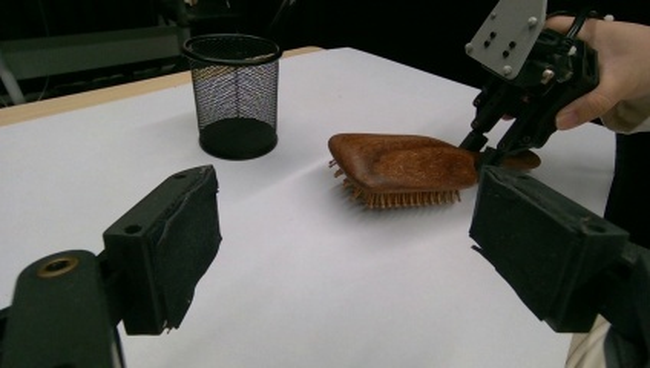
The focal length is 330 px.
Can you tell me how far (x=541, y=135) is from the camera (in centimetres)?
28.1

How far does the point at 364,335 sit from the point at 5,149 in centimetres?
36.2

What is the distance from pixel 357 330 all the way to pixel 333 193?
0.132 metres

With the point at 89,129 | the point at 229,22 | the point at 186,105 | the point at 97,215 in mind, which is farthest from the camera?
the point at 229,22

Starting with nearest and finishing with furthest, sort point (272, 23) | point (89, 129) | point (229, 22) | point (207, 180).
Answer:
point (207, 180)
point (89, 129)
point (272, 23)
point (229, 22)

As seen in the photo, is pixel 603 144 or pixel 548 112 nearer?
pixel 548 112

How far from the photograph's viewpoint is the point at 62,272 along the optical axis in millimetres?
61

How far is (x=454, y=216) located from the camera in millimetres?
298

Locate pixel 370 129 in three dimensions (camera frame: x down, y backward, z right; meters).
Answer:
(-0.068, -0.416, 0.056)

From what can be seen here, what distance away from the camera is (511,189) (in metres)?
0.088

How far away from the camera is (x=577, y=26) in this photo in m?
0.257

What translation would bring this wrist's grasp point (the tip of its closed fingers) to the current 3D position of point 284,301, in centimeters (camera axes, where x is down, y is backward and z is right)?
(7.3, -10.2, -3.6)

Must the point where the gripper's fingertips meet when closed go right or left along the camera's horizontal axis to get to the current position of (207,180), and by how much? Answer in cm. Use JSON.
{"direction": "left", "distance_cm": 4.2}

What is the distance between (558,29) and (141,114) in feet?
1.406

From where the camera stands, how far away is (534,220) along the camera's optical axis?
8.1 cm

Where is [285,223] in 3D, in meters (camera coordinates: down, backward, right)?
(0.032, -0.270, -0.032)

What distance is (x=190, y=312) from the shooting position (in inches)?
7.91

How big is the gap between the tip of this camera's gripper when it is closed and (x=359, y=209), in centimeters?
18.4

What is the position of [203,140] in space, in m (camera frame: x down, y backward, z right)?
(-0.044, -0.335, -0.123)

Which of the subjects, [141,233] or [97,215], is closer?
[141,233]

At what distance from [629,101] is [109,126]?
51.7cm

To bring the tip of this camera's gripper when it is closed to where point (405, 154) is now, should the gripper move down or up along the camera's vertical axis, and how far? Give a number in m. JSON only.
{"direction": "up", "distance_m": 0.028}

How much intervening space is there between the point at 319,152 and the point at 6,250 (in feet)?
0.862

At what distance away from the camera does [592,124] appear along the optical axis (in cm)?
51.6

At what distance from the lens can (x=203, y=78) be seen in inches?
11.29

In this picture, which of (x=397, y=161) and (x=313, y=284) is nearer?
(x=313, y=284)

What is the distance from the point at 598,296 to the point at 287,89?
1.529ft
